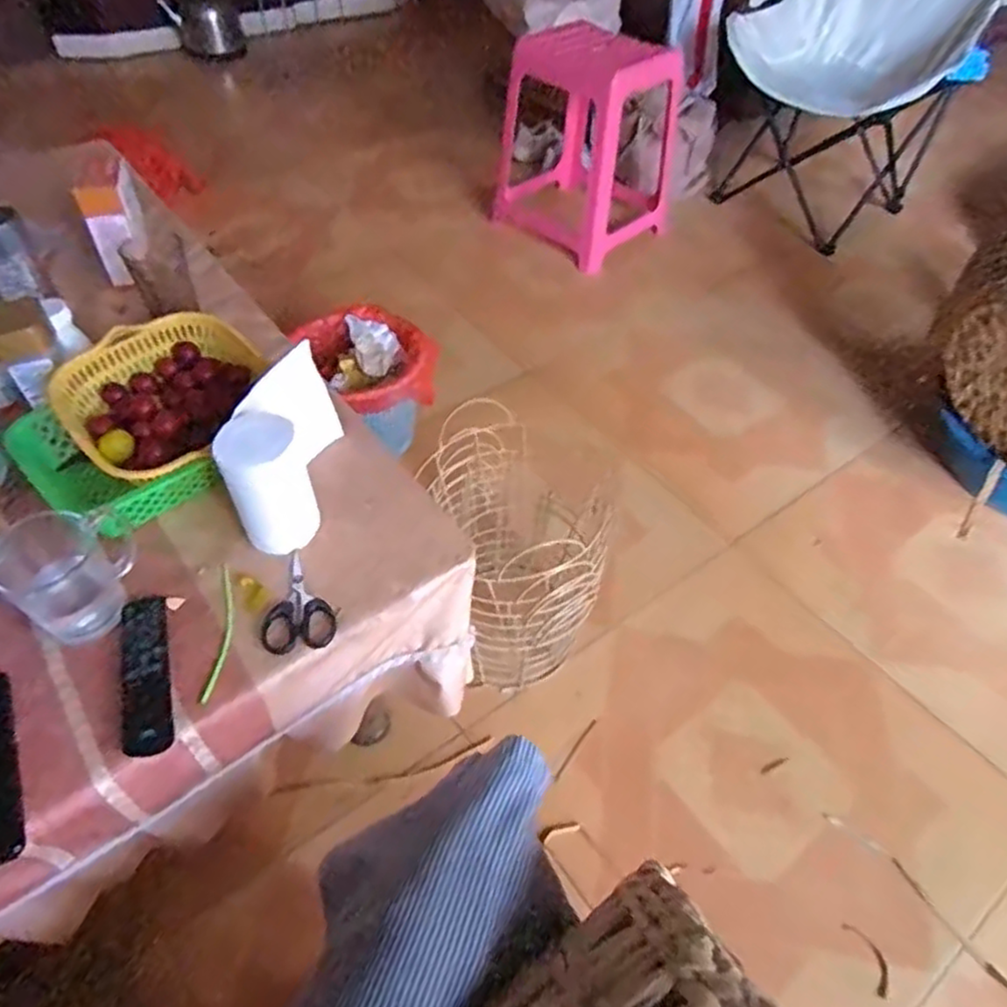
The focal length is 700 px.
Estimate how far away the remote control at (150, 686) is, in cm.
59.4
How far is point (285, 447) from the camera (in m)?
0.668
